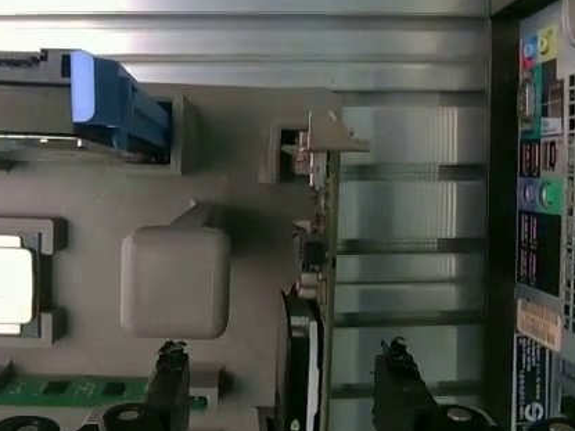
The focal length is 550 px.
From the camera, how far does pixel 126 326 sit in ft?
0.477

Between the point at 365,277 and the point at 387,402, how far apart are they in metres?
0.166

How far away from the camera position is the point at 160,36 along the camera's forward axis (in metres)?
0.280

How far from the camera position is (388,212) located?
29.7cm

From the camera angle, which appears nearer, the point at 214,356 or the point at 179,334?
the point at 179,334

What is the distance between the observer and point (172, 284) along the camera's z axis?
14.4 centimetres

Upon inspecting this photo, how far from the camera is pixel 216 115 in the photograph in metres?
0.280

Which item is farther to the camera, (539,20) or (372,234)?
(372,234)

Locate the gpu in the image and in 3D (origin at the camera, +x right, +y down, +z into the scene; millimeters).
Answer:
(302, 415), at (6, 79, 218)

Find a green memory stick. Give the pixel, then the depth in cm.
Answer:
[53, 391], 26.8 cm

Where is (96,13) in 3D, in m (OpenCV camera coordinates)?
(-0.100, -0.106, 0.276)

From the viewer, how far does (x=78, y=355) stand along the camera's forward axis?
0.926 ft

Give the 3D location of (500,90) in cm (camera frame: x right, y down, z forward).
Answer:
(10.7, -6.3, 27.8)

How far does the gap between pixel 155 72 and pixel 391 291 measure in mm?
172

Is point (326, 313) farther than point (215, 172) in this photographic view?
No

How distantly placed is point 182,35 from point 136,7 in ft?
0.091

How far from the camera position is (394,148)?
0.965 feet

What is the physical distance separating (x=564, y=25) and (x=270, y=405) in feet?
0.762

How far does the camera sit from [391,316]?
11.89 inches
